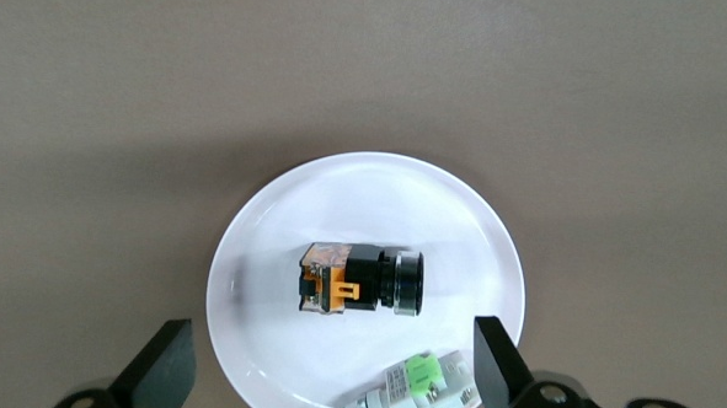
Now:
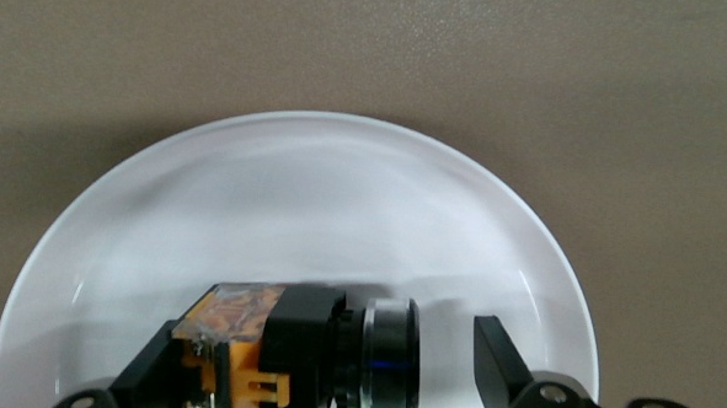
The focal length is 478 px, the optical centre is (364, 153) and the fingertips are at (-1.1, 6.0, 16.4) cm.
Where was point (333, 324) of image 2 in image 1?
[380, 262]
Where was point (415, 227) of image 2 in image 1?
[422, 211]
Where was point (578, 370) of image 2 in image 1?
[513, 288]
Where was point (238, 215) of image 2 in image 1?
[326, 205]
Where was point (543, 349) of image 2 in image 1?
[493, 275]
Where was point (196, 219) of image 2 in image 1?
[304, 208]
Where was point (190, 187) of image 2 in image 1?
[300, 191]
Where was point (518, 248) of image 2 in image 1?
[479, 220]
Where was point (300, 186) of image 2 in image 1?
[360, 189]
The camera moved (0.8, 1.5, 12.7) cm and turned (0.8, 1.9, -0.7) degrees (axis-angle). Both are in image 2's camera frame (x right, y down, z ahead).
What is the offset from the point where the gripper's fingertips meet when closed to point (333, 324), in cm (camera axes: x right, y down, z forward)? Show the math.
Match in image 1: (380, 262)
Lens distortion: small
Corrected for the turn = (380, 262) rotated by (-0.8, -1.9, 0.7) degrees = (363, 269)
Disparity in y = 269 − 324 = -55 px
Pixels from centre = 269 − 153 = 116 px
Depth = (focal length × move down − pixels from centre × move ahead) ÷ disparity = (478 × 1.5 − 116 × 12.7) ÷ (-55) = (717 − 1473.2) ÷ (-55) = -756.2 ÷ (-55) = 13.7 cm
Right of the camera = (x − centre x) × depth ÷ focal length = (333 − 364) × 13.7 ÷ 478 = -0.9 cm
Down from the camera = (y − centre y) × depth ÷ focal length = (324 − 153) × 13.7 ÷ 478 = 4.9 cm
From the fingertips = (right, down, depth) − fingertips = (-0.9, 4.9, 13.7) − (-1.1, 6.0, 16.4) = (0.2, -1.1, -2.7) cm
Between the fingers? maybe
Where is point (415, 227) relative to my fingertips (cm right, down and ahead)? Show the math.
Match in image 1: (422, 211)
Lens distortion: small, but the point shifts too little to triangulate reliably
Depth by eye ≈ 15.3 cm
Right of the camera = (x − centre x) × depth ÷ focal length = (415 − 364) × 15.3 ÷ 478 = 1.6 cm
Down from the camera = (y − centre y) × depth ÷ focal length = (227 − 153) × 15.3 ÷ 478 = 2.4 cm
From the fingertips = (right, down, depth) − fingertips = (1.6, 2.4, 15.3) − (-1.1, 6.0, 16.4) = (2.7, -3.6, -1.1) cm
Between the fingers? no
